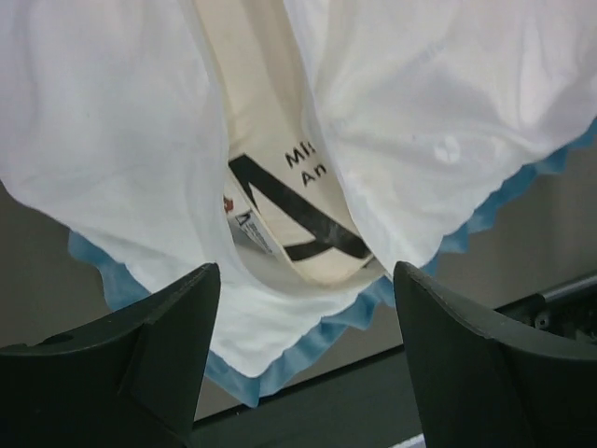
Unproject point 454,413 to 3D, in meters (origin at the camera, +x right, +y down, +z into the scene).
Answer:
(0.037, 0.046, 0.088)

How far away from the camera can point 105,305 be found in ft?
1.03

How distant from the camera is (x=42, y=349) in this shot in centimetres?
6.4

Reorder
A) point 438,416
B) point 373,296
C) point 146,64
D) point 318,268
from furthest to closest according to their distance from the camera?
point 373,296 → point 318,268 → point 146,64 → point 438,416

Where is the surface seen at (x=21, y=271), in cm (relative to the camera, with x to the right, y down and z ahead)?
(-22.9, 3.8, 29.2)

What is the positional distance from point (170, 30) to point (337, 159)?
117 mm

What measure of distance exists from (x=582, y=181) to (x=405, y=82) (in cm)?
31.2

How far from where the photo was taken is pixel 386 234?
0.864 ft

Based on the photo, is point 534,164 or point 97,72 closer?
point 97,72

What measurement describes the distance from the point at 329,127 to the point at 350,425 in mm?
339

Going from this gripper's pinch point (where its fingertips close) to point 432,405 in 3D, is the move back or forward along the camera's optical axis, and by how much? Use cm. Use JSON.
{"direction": "back", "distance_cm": 4.5}

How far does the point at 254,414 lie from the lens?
37.3cm

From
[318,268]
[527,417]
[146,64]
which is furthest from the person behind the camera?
[318,268]

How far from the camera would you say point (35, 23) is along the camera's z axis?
212 millimetres

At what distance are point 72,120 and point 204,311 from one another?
170mm

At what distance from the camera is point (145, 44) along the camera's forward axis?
200mm

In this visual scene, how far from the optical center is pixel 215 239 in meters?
0.25

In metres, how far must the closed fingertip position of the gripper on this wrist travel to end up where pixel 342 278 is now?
0.14

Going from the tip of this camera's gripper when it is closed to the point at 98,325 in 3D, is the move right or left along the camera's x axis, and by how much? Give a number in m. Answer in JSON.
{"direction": "left", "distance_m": 0.050}

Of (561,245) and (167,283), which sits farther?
(561,245)

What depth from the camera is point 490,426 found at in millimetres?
72

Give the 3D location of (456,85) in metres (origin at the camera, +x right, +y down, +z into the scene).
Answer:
(0.102, -0.092, 0.240)

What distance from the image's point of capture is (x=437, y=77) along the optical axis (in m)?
0.23

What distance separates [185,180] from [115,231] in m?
0.07

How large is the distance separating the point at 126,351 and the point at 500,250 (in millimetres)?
416

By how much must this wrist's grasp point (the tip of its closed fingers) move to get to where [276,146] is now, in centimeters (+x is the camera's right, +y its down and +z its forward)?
(-1.7, -6.6, 6.9)

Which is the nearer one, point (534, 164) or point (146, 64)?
point (146, 64)
